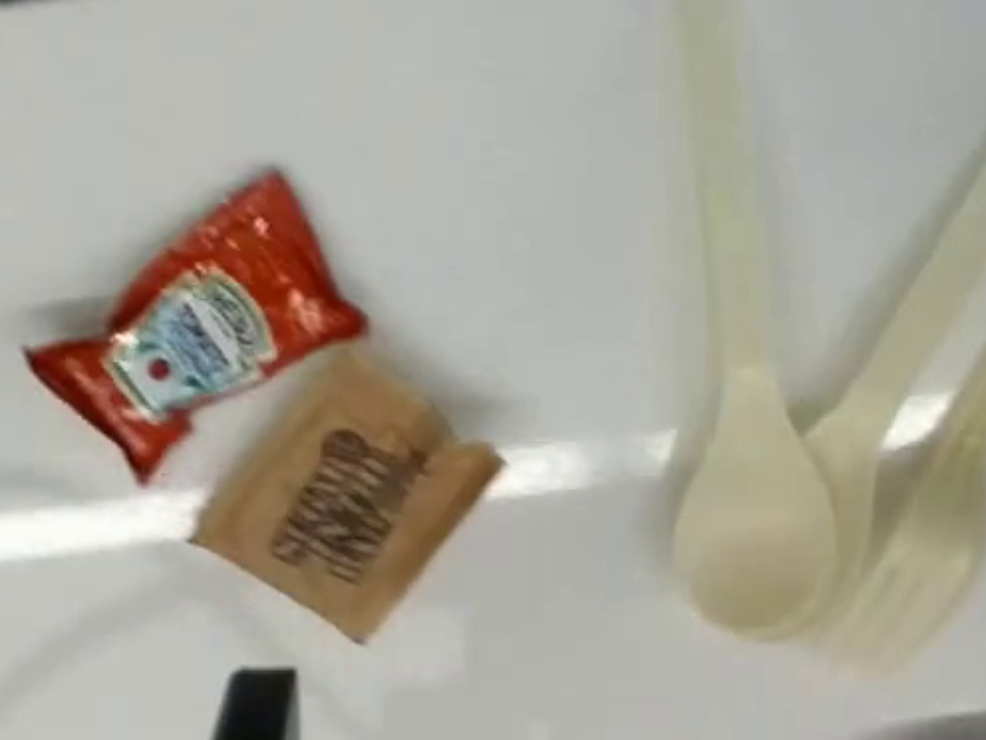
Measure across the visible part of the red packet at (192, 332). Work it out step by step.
Physical span ≈ 6.2 cm
Edge pixels: (78, 409), (320, 248)
Span in pixels = √((320 - 78)² + (409 - 248)²) = 291 px
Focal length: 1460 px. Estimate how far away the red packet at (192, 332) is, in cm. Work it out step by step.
Distance from the camera = focal length × physical span / span in pixels = 1460 × 6.2 / 291 = 31.1 cm
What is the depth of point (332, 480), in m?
0.33
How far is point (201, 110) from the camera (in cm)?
30.3
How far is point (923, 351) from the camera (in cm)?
32.5
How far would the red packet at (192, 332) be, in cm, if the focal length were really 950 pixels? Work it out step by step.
Distance from the camera = focal length × physical span / span in pixels = 950 × 6.2 / 291 = 20.2 cm
